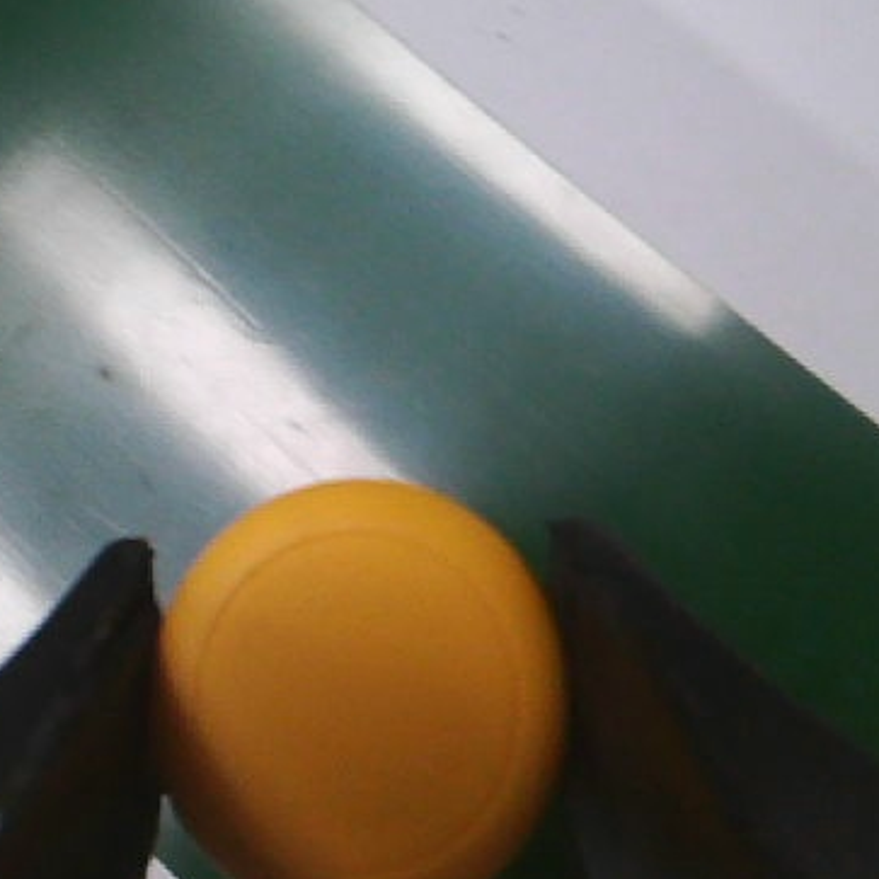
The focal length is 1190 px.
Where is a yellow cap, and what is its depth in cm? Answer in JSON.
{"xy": [364, 693], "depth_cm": 9.4}
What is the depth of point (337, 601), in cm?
9.7
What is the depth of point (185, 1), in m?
0.253
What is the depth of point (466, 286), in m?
0.236
